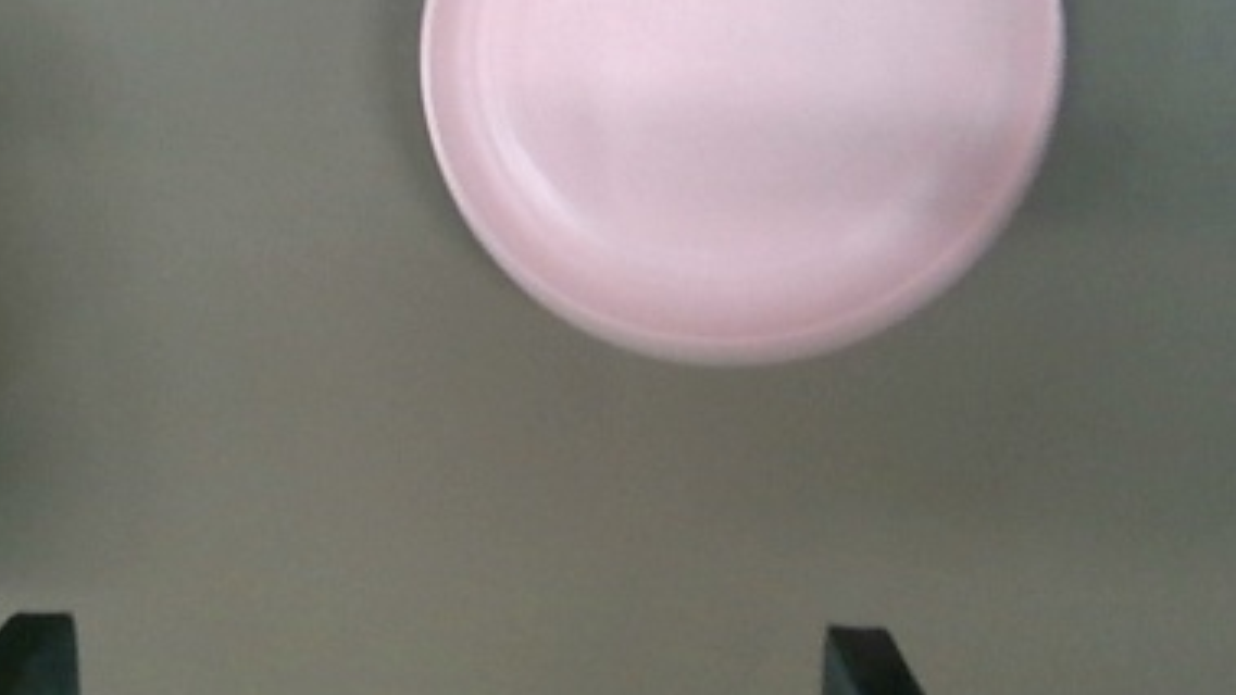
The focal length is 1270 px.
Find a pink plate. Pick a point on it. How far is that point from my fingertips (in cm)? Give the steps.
Where the fingertips would meet: at (452, 694), depth ≈ 16.4 cm
Pink plate: at (741, 37), depth ≈ 41.2 cm
Forward = object depth - fingertip depth = 41.2 - 16.4 = 24.8 cm
Right of the fingertips ≈ 7.9 cm
Down from the fingertips ≈ -12.1 cm
Total distance = √(forward² + right² + down²) = √(24.8² + 7.9² + (-12.1)²) = 28.7 cm
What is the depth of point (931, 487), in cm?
47.4
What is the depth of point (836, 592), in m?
0.495
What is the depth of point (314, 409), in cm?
47.7
